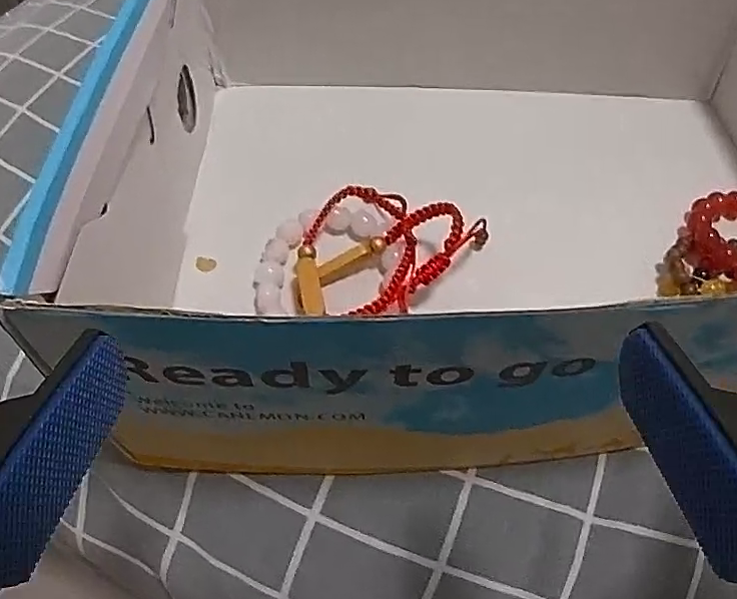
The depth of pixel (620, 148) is 328 millimetres.
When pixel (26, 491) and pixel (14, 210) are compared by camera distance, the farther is pixel (14, 210).
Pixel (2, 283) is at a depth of 128 millimetres.
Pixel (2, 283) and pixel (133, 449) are 95 millimetres apart.
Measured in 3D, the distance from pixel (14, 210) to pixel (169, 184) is 100 millimetres.
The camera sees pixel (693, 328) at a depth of 142 millimetres.
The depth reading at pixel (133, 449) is 205 millimetres.
